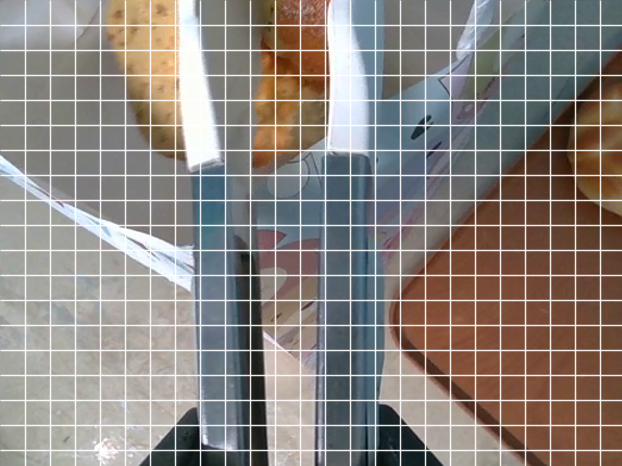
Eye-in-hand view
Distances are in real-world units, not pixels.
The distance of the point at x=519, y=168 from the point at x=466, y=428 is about 0.19m.
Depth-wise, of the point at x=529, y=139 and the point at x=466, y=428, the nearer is the point at x=466, y=428.
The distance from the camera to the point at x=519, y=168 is 0.38m.
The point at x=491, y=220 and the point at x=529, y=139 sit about 0.07m from each other.
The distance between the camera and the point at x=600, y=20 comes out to 0.41m.
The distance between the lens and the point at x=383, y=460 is 0.08m.
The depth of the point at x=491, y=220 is 0.37m.
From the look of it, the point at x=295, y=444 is 0.34m from the camera.
